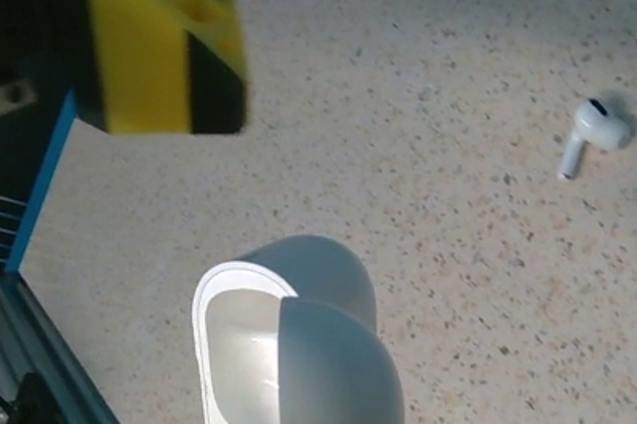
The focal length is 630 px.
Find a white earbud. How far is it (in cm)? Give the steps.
Pixel: (597, 127)
Edge pixels: (560, 166), (611, 115)
Apparent size = √((611 - 560)² + (166 - 115)²) = 72 px
Real size ≈ 2.6 cm
Depth = focal length × real size / apparent size = 630 × 2.6 / 72 = 22.8 cm
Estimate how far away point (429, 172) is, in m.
0.304
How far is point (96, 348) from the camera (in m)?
0.508
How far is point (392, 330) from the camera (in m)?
0.299
